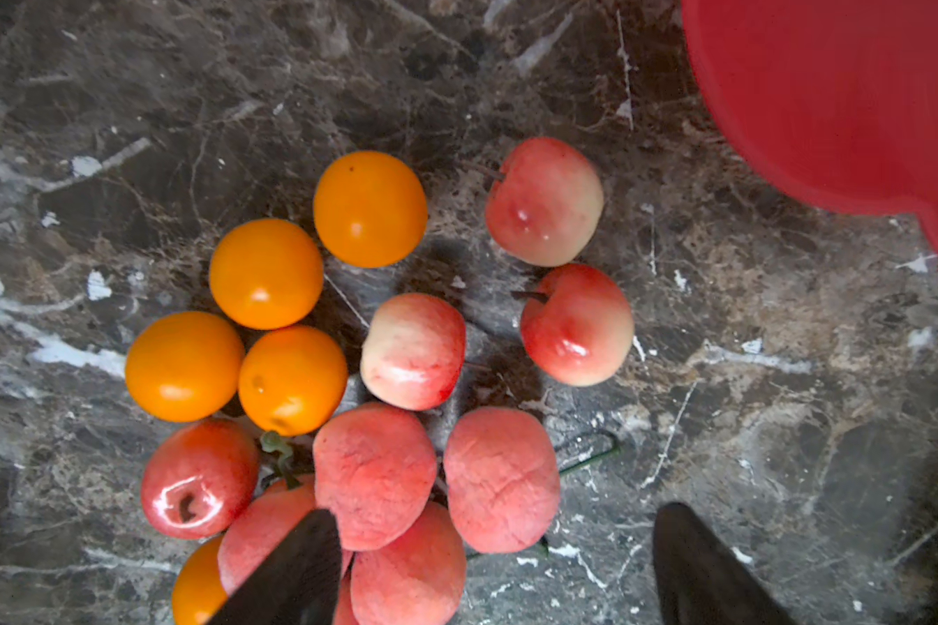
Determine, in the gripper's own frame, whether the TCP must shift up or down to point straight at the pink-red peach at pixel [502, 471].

down

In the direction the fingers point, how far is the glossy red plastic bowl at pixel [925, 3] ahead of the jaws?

105 mm

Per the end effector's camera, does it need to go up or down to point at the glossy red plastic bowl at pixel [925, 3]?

up

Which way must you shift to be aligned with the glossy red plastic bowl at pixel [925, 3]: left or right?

right

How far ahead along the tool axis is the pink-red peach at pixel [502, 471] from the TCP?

37 mm

